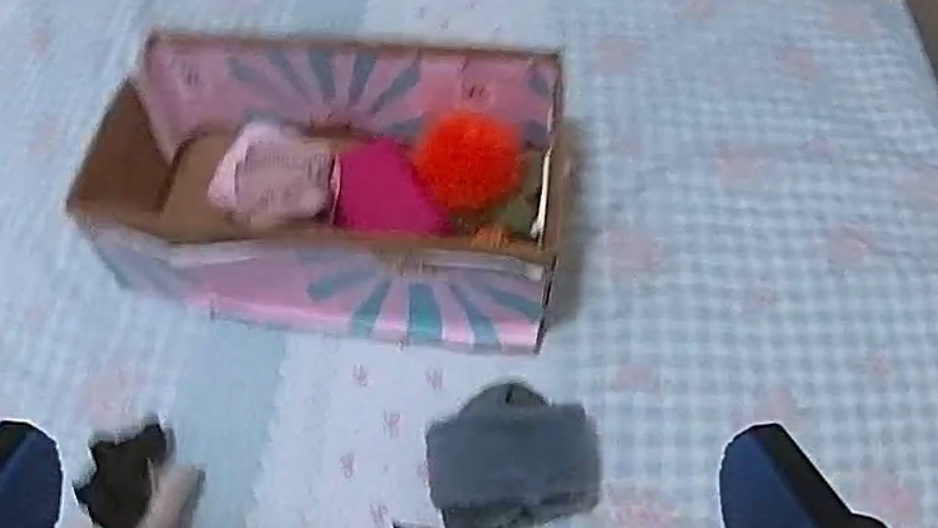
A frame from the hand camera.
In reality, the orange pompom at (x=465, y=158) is 7 centimetres wide.
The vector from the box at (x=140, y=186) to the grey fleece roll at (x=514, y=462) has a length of 34 centimetres.
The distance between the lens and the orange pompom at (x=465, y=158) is 53 centimetres.
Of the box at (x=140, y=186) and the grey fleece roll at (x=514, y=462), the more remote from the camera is the box.
